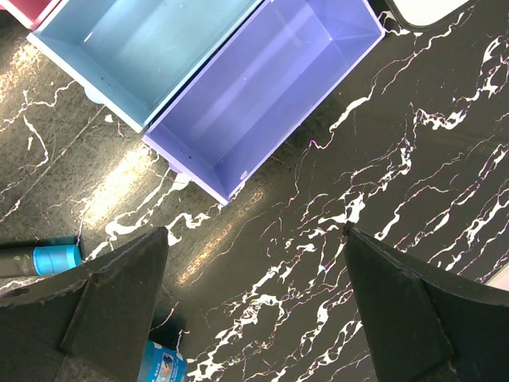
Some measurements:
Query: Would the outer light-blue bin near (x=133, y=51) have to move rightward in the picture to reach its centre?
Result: yes
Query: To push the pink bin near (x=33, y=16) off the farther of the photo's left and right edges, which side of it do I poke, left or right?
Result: left
